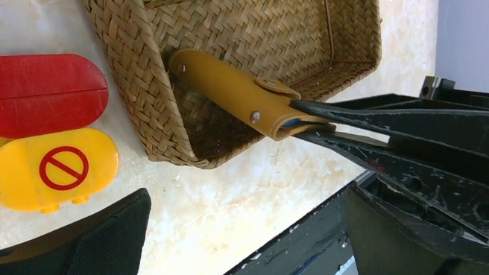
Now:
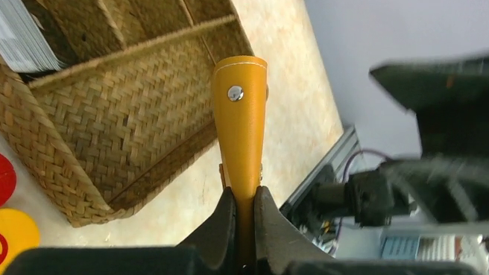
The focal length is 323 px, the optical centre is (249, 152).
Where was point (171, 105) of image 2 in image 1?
[271, 49]
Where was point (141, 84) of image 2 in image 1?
[246, 18]
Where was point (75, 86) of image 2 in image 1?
[181, 6]
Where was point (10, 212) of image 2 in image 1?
[96, 132]
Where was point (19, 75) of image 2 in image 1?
out of view
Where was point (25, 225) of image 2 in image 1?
[107, 149]
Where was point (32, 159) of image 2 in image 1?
[126, 80]
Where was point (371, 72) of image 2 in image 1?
moved
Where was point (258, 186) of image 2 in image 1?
moved
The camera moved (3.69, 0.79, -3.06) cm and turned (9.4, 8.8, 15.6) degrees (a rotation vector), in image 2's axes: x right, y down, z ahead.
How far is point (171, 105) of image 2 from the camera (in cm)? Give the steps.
Same point in image 1: (271, 49)
Lens distortion: small
Corrected for the turn = (271, 49) rotated by (-9.4, -8.8, -15.6) degrees = (201, 109)
Shift in x = 201 - 171 = 30 px
Pixels from centre = 201 - 249 = -48 px
Depth = (focal length * move right - pixels from centre * move ahead) / shift = (323 * 3.69 - (-48) * (-3.06)) / 30 = (1191.87 - 146.88) / 30 = 1044.99 / 30 = 34.8 cm
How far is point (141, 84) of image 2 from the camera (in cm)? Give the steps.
Same point in image 1: (246, 18)
Lens distortion: small
Corrected for the turn = (246, 18) rotated by (-9.4, -8.8, -15.6) degrees = (170, 86)
Shift in x = 170 - 141 = 29 px
Pixels from centre = 170 - 249 = -79 px
Depth = (focal length * move right - pixels from centre * move ahead) / shift = (323 * 3.69 - (-79) * (-3.06)) / 29 = (1191.87 - 241.74) / 29 = 950.13 / 29 = 32.8 cm
